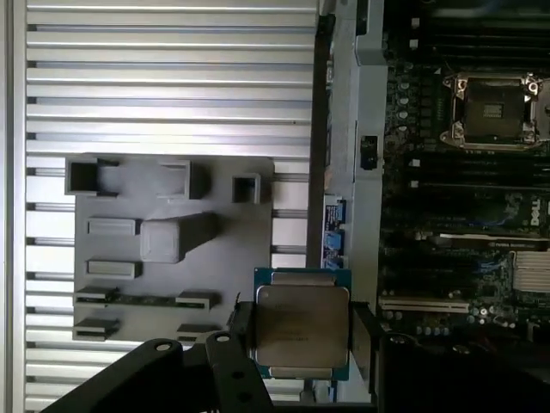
**What's the depth of pixel (403,184) in this frame? Roughly is fine.**
34 centimeters

**How far from pixel (408,93) is pixel (403,184)? Roughly is fine.**
9 centimeters

**What's the straight distance from pixel (256,119) over to pixel (106,257)? Roughly is fine.**
22 centimeters

**the depth at pixel (527,138)? Roughly is fine.**
33 centimeters

**What distance separates pixel (392,278) from pixel (238,287)? Roughly is fine.**
16 centimeters

